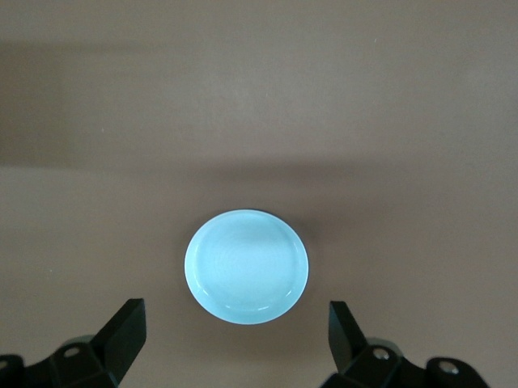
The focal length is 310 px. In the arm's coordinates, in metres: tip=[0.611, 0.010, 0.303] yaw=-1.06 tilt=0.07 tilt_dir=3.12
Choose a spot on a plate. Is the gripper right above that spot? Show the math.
Plate: at (247, 267)
Where the gripper would land: (258, 200)
Error right in the image ≈ -0.019 m
Error up in the image ≈ -0.103 m
Image right, in the arm's axes = (cos(yaw), sin(yaw)) = (cos(-1.06), sin(-1.06)) = (0.489, -0.872)
Image up, in the arm's axes = (-sin(yaw), cos(yaw)) = (0.872, 0.489)
Move = error right × image right + error up × image up = -0.019 × (0.489, -0.872) + (-0.103) × (0.872, 0.489) = (-0.099, -0.034) m
New position = tip + move = (0.611, 0.010) + (-0.099, -0.034) = (0.512, -0.024) m
Distance to move = √((-0.099)² + (-0.034)²) = 0.105 m
Lined up (within 0.02 m)? 0.105 ≥ 0.02, so no
